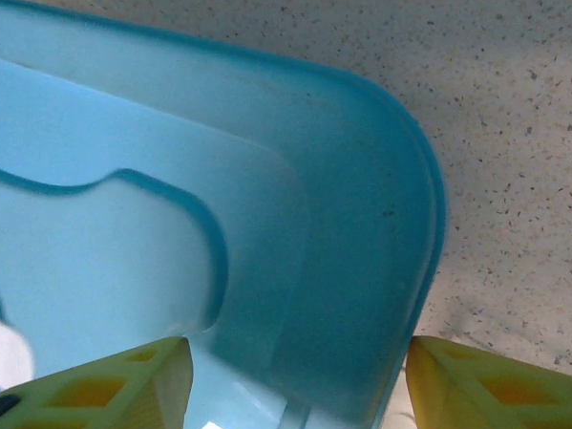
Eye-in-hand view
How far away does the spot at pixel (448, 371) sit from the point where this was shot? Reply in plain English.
I'd say 7.1 centimeters.
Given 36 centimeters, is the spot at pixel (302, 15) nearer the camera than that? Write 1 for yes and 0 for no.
1
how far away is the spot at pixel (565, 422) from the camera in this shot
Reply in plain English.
The camera is 5.7 centimeters from the spot at pixel (565, 422).
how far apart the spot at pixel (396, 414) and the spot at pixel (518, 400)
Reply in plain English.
That's roughly 20.8 centimeters.
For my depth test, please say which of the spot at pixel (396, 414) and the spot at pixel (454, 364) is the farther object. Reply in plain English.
It's the spot at pixel (396, 414).
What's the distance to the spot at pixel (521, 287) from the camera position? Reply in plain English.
Roughly 21.8 centimeters.
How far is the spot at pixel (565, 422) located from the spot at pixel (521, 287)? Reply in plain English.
18.8 centimeters or so.
